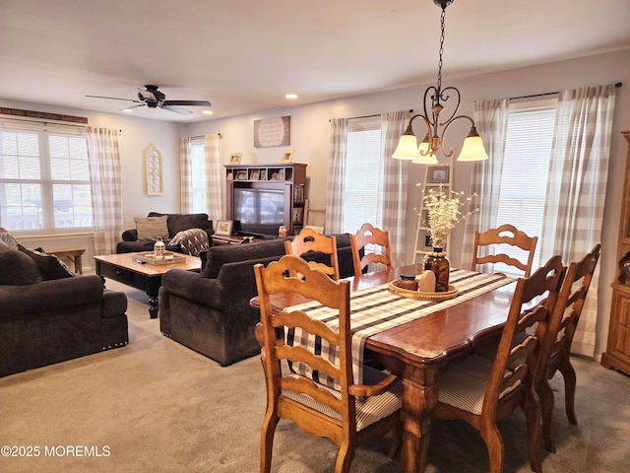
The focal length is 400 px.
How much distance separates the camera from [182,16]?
2709mm

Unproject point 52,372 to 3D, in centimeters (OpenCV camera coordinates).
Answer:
(-191, 99, 289)

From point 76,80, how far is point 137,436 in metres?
3.97

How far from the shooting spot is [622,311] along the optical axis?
119 inches

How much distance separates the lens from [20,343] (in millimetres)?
2846

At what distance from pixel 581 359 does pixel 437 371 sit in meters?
2.68

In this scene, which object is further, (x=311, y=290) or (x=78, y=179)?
(x=78, y=179)

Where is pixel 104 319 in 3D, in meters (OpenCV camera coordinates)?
(-1.71, 0.68, 3.24)

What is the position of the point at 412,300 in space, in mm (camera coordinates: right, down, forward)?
(532, 345, 2162)

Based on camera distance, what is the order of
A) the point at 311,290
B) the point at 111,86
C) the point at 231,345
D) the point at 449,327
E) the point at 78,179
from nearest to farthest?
the point at 311,290
the point at 449,327
the point at 231,345
the point at 111,86
the point at 78,179

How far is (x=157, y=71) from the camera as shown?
4.02m

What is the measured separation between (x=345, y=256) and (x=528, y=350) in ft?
7.80

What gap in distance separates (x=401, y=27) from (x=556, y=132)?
5.64 ft

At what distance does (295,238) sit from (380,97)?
108 inches

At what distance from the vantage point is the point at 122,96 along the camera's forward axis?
5.19m

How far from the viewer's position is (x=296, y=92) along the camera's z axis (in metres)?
4.79

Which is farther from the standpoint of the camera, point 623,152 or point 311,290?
point 623,152

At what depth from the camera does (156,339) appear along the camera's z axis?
140 inches

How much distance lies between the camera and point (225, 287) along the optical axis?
117 inches

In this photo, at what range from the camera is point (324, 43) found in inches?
125

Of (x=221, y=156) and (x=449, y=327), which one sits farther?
(x=221, y=156)

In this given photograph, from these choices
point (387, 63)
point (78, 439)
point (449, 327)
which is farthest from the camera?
point (387, 63)

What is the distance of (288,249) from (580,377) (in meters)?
2.45
